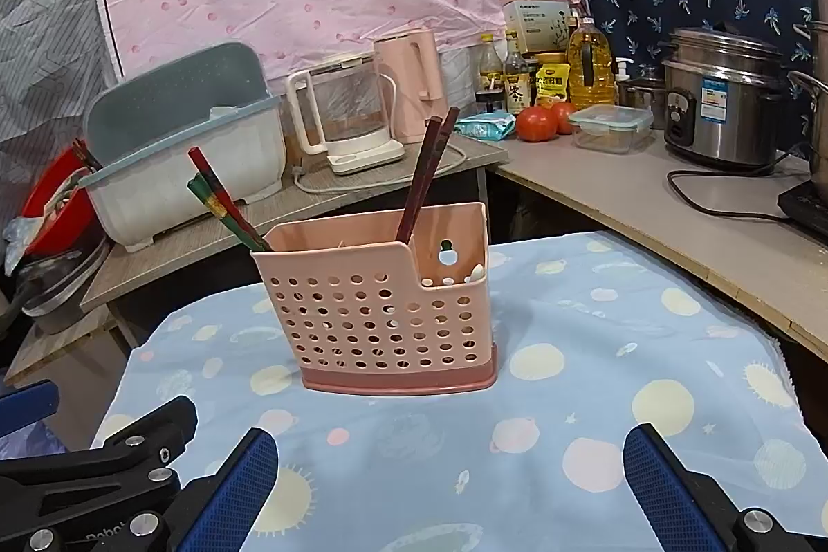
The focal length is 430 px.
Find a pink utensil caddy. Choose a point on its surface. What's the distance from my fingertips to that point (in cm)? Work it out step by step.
Where the fingertips would meet: at (455, 432), depth ≈ 12.9 cm
Pink utensil caddy: at (378, 312), depth ≈ 32.9 cm
Forward = object depth − fingertip depth = 32.9 − 12.9 = 20.0 cm
Right of the fingertips ≈ -5.7 cm
Down from the fingertips ≈ -3.8 cm
Distance = √(forward² + right² + down²) = √(20.0² + (-5.7)² + (-3.8)²) = 21.1 cm
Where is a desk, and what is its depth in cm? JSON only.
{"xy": [586, 458], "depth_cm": 29.2}
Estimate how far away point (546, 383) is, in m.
0.362
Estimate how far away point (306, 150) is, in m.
0.756
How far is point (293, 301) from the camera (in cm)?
33.6
